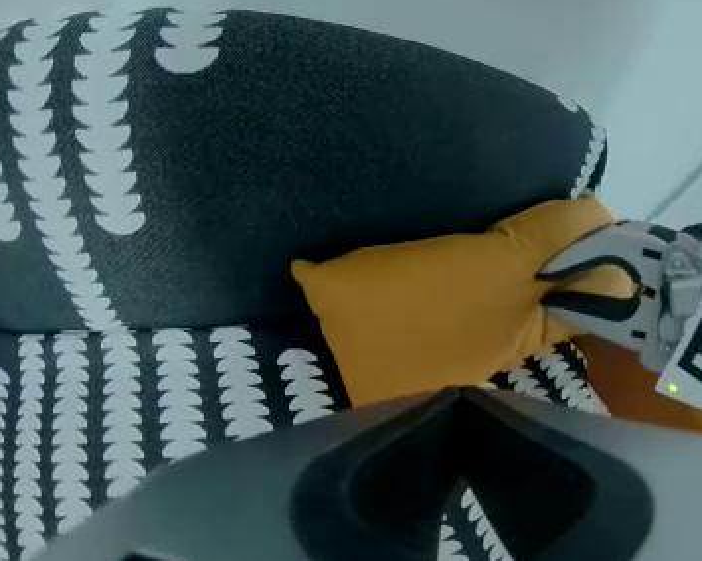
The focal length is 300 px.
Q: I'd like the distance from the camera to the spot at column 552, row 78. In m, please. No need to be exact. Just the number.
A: 0.25
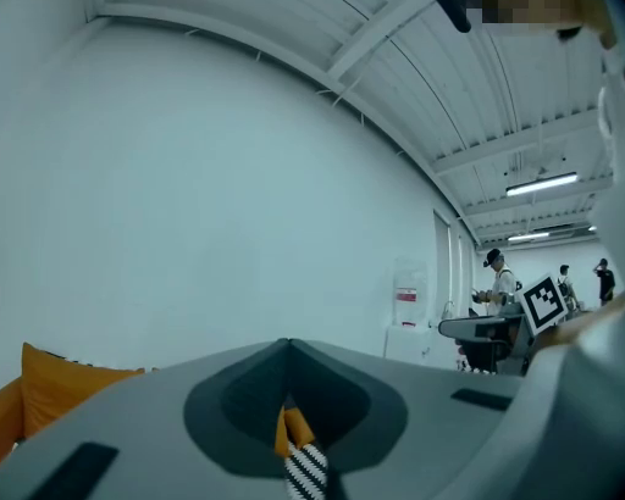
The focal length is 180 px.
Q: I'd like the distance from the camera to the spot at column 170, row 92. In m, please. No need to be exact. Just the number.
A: 0.61
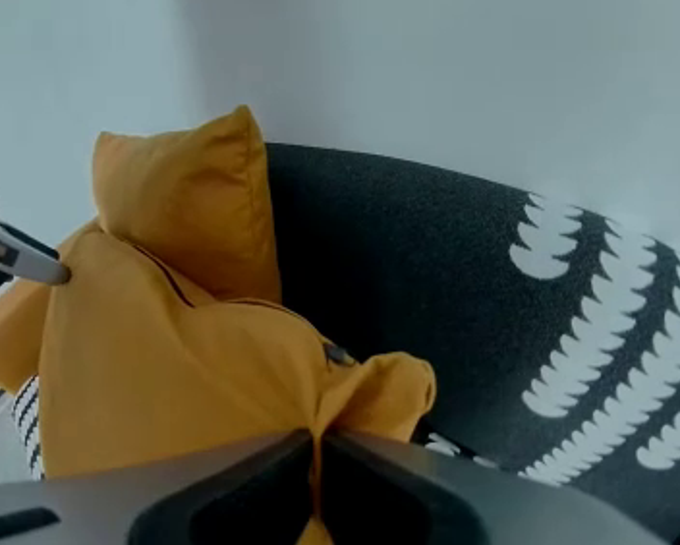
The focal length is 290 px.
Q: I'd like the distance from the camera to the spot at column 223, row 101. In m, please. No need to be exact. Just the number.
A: 0.37
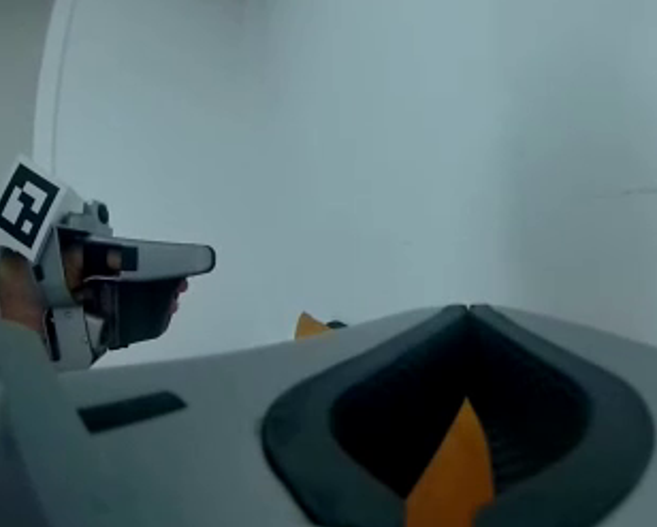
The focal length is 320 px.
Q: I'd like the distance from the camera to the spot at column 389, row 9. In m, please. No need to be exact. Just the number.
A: 0.63
